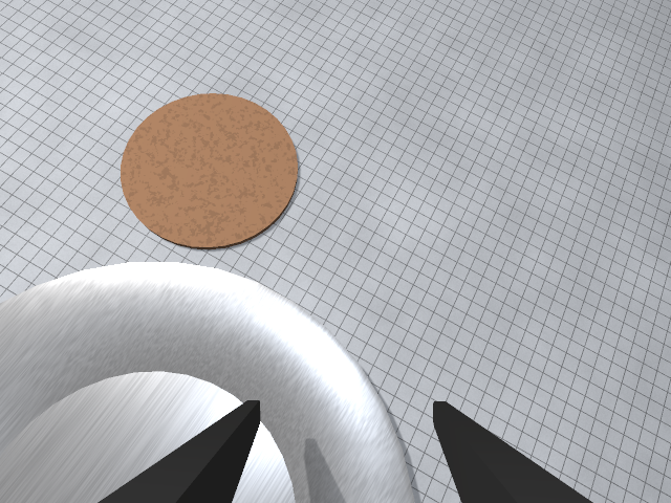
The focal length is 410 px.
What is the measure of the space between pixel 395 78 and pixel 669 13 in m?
0.23

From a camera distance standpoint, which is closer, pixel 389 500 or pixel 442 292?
pixel 389 500

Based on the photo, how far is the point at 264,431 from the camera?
7.74 inches

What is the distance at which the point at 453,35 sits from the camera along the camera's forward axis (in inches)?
11.36

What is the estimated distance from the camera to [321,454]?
0.19m

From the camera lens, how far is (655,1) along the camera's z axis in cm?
31.8

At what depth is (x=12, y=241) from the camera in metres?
0.22

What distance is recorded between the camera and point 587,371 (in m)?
0.22

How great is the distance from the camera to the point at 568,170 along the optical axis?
10.36 inches

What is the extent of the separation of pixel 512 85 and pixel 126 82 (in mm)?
250

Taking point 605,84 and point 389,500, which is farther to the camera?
point 605,84

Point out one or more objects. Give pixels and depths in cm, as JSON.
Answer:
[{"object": "coaster", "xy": [209, 171], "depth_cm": 23.5}]

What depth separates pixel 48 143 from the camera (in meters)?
0.23

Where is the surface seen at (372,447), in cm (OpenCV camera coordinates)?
(1.7, 9.1, 19.0)

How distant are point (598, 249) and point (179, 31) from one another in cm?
29.6

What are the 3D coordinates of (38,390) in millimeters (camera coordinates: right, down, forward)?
(-138, 64, 190)

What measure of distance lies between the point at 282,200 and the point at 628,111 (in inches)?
9.68
